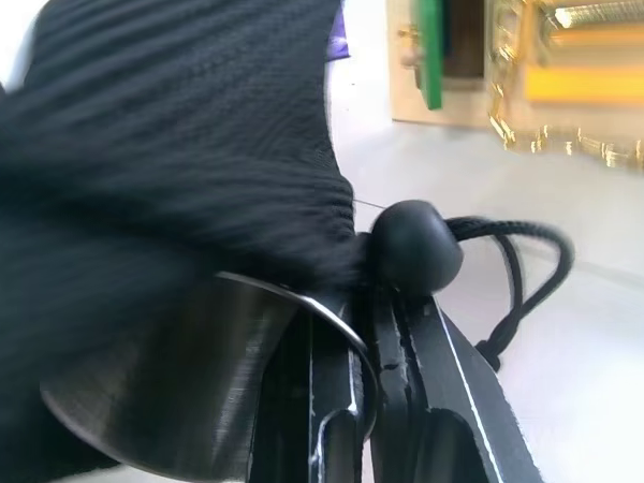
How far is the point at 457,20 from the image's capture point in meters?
0.268

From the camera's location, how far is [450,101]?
305 mm

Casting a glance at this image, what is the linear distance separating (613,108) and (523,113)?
0.049 m

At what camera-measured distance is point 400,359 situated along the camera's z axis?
68 mm

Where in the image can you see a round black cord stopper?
(413, 244)

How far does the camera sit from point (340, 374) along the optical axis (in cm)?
6.3

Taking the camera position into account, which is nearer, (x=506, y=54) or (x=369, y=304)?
(x=369, y=304)

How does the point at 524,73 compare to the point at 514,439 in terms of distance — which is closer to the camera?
the point at 514,439

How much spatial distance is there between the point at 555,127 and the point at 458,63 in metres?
0.074

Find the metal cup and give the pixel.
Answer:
(187, 386)

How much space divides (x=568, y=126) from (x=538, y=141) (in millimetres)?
19

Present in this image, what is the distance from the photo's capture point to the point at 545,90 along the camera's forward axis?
10.34 inches

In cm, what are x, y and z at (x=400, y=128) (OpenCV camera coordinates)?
(6.3, -9.0, 33.8)

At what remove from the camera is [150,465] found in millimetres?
98

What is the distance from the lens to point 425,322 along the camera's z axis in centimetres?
7.2

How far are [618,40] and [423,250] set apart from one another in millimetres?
238

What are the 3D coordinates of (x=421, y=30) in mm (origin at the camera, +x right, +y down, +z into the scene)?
(65, -138, 276)

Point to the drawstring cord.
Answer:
[524,269]

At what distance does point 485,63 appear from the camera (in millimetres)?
273

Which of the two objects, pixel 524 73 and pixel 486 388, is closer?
pixel 486 388
